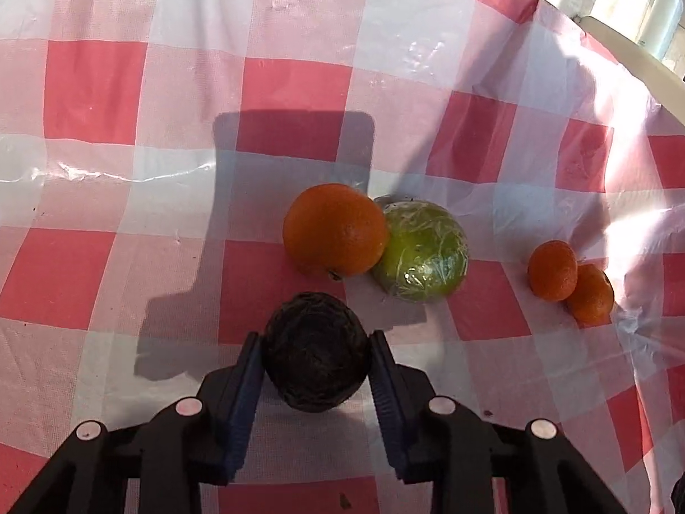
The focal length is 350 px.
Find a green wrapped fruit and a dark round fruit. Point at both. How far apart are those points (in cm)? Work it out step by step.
Green wrapped fruit: at (423, 253), depth ~ 15.5 cm
Dark round fruit: at (316, 357), depth ~ 10.4 cm
Difference across the image ~ 5.9 cm
Depth difference = 15.5 - 10.4 = 5.1 cm
Distance = sqrt(difference across the image**2 + depth difference**2) = sqrt(5.9**2 + 5.1**2) = 7.8 cm
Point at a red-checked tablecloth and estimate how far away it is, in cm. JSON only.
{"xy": [95, 79], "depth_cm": 12.5}
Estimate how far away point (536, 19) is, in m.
0.138
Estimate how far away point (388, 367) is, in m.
0.094
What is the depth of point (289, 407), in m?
0.121
